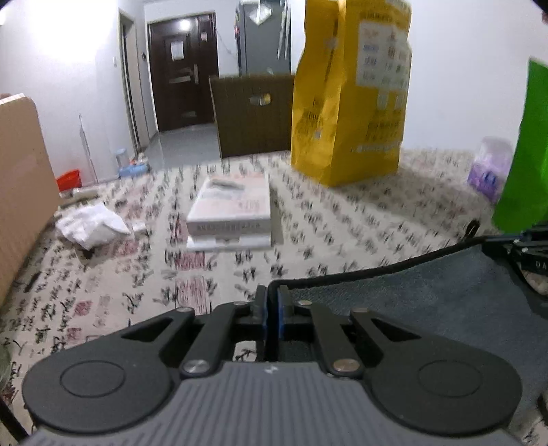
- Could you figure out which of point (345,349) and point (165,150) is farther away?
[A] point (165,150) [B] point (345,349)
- [A] point (165,150)
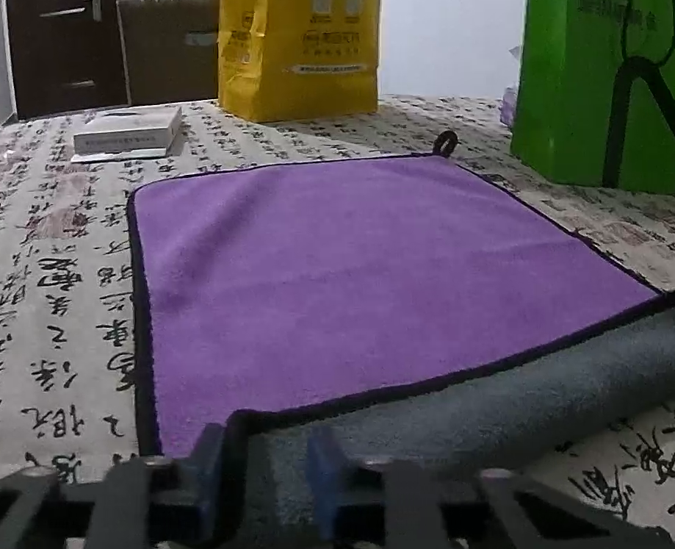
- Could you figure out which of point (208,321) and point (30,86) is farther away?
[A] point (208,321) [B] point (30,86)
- [B] point (30,86)
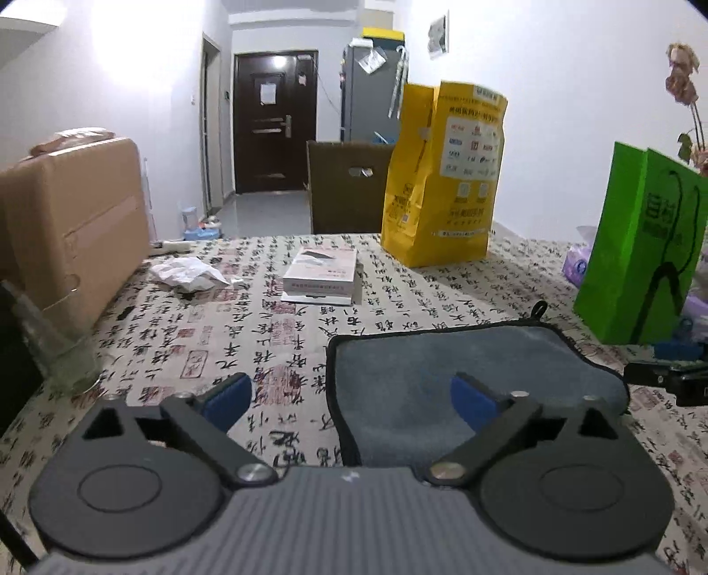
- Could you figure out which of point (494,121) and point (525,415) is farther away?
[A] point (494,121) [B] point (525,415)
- [A] point (494,121)
